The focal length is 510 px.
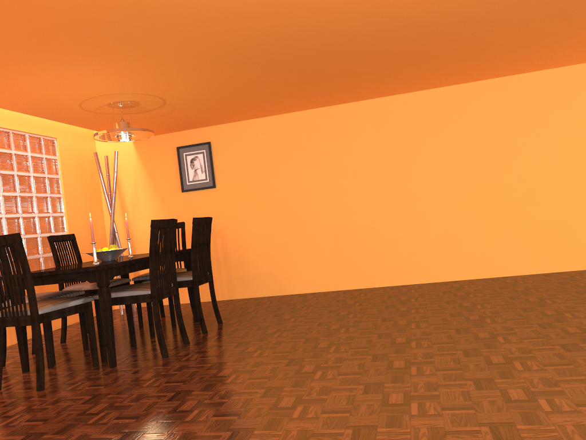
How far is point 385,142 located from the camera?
4610 mm

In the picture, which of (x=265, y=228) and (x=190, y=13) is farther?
(x=265, y=228)

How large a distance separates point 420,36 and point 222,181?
8.24 feet

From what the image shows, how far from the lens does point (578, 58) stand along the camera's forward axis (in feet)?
13.2

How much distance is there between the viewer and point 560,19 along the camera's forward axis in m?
3.07

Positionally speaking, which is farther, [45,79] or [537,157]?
[537,157]

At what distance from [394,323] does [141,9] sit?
2.20m

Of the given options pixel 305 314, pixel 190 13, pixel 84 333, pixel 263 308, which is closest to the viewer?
pixel 190 13

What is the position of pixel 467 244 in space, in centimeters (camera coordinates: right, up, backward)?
(154, -21, -447)

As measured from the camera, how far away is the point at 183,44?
2753mm

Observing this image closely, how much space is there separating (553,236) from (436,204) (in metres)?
0.99

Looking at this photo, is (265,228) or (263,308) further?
(265,228)

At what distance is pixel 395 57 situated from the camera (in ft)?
11.2

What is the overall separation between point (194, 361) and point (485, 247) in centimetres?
283

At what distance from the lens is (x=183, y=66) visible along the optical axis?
3100mm

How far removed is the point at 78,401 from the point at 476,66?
351 centimetres

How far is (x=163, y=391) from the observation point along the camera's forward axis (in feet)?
7.57

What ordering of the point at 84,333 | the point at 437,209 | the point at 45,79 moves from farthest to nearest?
the point at 437,209 > the point at 84,333 > the point at 45,79

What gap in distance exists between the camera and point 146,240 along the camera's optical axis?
518cm

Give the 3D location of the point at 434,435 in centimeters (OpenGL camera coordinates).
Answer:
(43, -66, -155)

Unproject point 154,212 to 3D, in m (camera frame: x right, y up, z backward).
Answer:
(-1.40, 0.08, -5.15)

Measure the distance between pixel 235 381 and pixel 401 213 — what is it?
2.71 metres

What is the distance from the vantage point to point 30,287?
8.44ft
